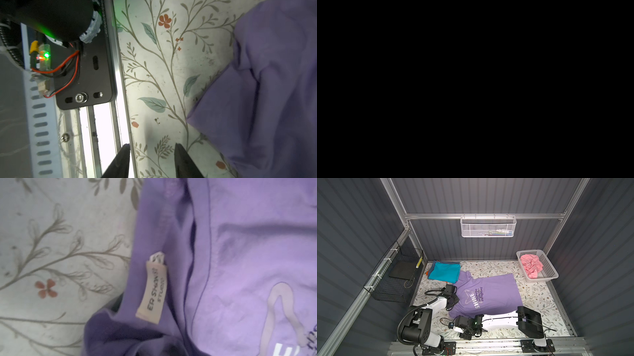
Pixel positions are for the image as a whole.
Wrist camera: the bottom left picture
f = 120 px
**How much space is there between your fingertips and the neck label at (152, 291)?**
47 millimeters

